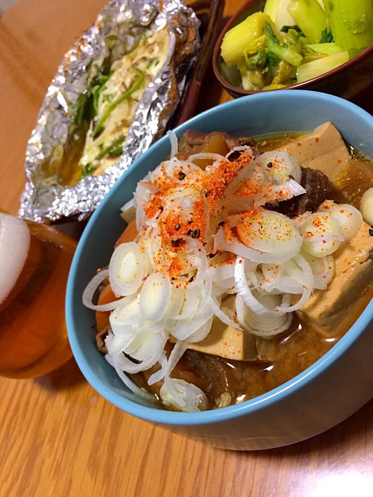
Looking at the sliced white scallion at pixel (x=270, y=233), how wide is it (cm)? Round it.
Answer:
2
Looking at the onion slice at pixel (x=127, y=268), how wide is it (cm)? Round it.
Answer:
2
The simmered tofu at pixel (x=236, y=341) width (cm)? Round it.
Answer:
4
